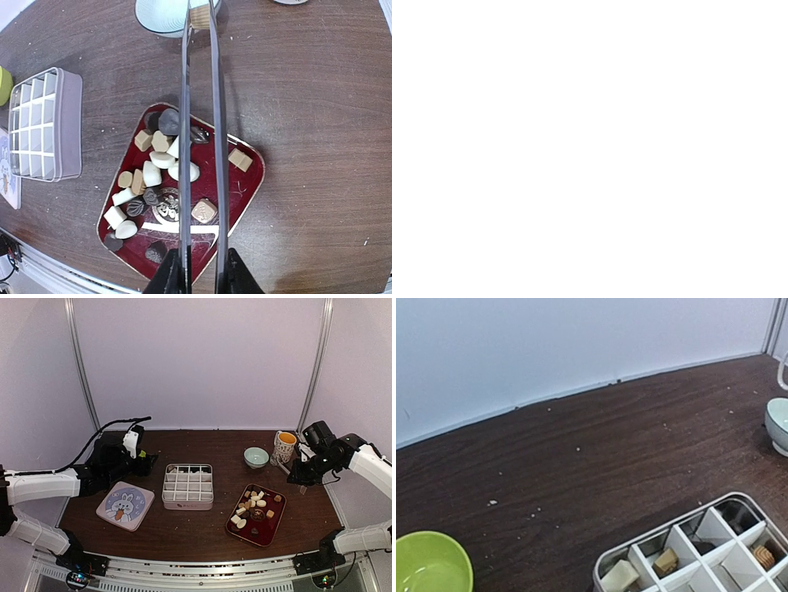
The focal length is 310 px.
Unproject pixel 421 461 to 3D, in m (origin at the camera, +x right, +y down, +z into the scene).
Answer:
(-0.253, 0.022, 0.413)

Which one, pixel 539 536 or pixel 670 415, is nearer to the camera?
pixel 539 536

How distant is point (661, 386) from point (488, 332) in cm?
32.0

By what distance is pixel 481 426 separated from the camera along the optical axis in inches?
18.56

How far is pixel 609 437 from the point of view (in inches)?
17.75

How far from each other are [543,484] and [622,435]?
0.466ft

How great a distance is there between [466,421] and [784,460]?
1.713ft

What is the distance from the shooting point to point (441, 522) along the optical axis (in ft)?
1.099

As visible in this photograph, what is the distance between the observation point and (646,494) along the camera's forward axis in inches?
14.61

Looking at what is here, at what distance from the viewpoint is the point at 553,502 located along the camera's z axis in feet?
1.187

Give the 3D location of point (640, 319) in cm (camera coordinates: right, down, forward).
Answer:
(9.0, -23.4, 54.5)

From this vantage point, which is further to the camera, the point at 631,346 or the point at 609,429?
the point at 631,346

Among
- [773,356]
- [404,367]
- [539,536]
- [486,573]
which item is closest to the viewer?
[486,573]

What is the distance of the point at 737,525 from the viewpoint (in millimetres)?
305

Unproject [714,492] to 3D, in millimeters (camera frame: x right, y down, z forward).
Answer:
(156, 59, 371)

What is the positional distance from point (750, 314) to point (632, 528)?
637mm

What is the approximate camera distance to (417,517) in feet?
1.112

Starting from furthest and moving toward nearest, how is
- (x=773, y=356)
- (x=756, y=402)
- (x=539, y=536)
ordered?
(x=773, y=356)
(x=756, y=402)
(x=539, y=536)

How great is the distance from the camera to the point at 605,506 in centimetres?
35.8

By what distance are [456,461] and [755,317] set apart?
748 mm

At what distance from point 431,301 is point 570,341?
0.779ft

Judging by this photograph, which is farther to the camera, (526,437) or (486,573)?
(526,437)

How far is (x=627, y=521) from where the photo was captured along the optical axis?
0.341 meters
